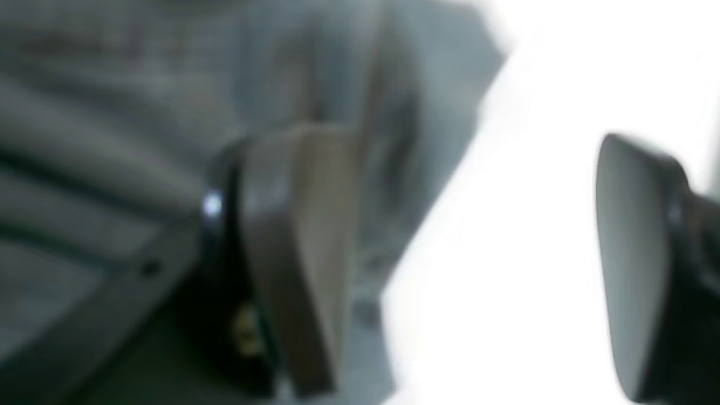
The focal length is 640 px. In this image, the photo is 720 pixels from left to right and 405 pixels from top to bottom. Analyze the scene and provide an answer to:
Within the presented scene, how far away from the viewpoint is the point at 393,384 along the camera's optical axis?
7.63 inches

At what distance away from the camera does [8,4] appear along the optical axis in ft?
0.46

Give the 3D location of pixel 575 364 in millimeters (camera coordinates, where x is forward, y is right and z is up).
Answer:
(208, 73, -55)

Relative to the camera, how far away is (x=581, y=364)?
209 millimetres

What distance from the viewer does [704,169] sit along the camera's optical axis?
207 mm

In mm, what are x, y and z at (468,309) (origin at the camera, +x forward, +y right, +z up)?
(197, 35, -34)

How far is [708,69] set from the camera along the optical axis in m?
0.20

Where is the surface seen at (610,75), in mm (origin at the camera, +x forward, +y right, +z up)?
(196, 80, 41)

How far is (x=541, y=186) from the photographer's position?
0.20 m

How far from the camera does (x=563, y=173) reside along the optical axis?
0.20 meters

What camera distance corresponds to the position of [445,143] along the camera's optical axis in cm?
17.2

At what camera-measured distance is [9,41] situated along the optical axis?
0.14 meters

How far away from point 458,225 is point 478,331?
35mm

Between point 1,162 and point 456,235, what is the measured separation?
0.11 meters
